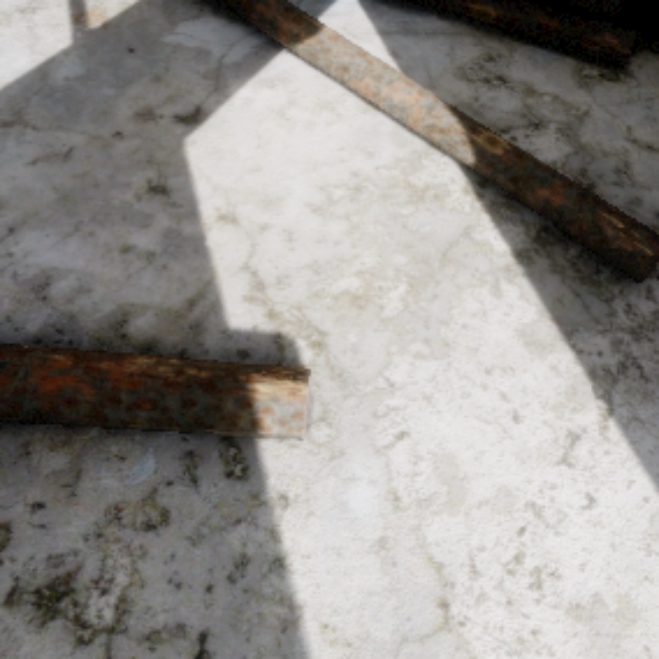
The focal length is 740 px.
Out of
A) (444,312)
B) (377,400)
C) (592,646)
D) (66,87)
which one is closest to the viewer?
(592,646)

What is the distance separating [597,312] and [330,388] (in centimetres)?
160

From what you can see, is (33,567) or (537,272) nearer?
(33,567)

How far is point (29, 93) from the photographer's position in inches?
208

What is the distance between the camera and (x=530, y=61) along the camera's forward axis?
573 cm

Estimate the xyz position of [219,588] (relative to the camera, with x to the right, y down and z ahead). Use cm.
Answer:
(-40, 99, 343)

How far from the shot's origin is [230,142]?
16.5 feet

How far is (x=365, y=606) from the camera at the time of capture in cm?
336

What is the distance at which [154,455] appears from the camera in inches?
148

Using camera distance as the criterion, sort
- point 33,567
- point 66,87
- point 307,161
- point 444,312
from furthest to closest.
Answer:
point 66,87 → point 307,161 → point 444,312 → point 33,567

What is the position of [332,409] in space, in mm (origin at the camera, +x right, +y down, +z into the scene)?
(46, 359, 3879)

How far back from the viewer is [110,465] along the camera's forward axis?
374cm

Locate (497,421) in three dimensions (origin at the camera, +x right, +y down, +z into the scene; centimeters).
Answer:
(86, 44, 383)

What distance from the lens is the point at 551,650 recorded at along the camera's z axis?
10.6ft

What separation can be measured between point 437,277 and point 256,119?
1834 millimetres

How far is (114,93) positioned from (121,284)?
1.75 metres

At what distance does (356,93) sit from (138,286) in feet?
7.19

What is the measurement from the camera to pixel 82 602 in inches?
135

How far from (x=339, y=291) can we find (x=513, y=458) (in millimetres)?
1323

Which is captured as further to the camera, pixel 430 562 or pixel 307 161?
pixel 307 161

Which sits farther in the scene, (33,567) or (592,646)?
(33,567)

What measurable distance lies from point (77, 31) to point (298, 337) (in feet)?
11.0

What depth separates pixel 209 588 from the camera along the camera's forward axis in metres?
3.43
